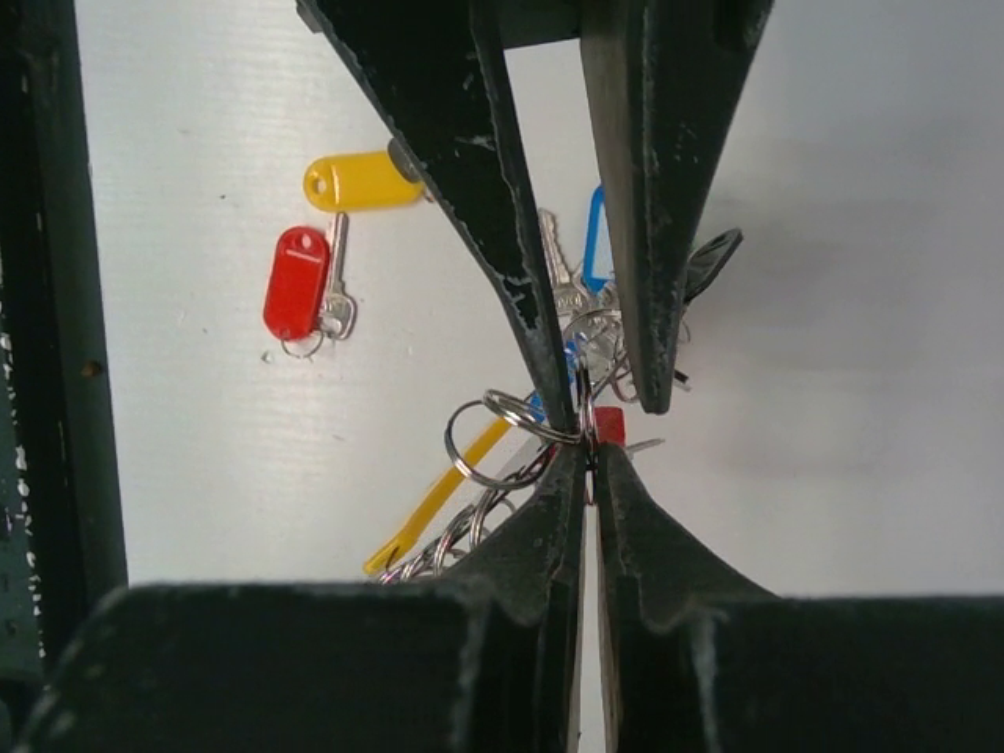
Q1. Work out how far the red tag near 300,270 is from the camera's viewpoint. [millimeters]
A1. 279

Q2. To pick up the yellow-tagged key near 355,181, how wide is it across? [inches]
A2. 0.9

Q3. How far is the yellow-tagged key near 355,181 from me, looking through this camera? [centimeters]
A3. 27.2

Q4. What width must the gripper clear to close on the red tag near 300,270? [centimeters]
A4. 2.2

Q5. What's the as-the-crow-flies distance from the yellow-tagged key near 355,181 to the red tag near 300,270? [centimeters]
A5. 4.4

